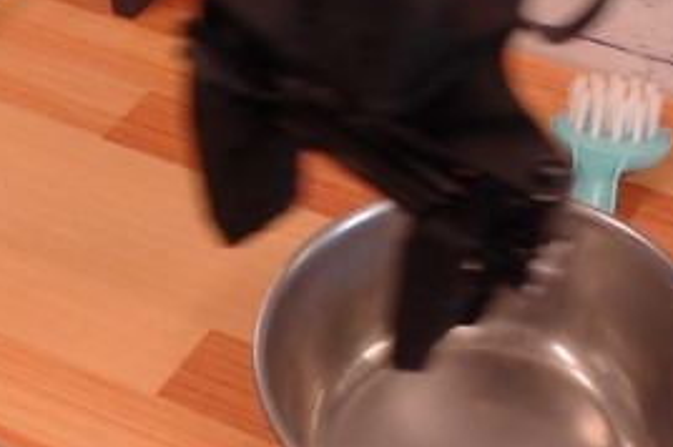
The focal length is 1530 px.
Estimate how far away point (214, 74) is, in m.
0.332
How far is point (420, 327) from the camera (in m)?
0.331
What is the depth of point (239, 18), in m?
0.337
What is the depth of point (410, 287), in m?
0.325
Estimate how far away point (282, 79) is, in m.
0.336
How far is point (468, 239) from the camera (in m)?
0.307
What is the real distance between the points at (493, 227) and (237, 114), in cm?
6.7
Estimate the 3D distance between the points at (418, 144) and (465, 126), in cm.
2.4
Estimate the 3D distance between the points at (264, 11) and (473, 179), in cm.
5.8
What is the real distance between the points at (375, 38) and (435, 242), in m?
0.043
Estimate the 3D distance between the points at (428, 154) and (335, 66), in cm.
3.0
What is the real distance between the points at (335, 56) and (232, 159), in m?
0.051
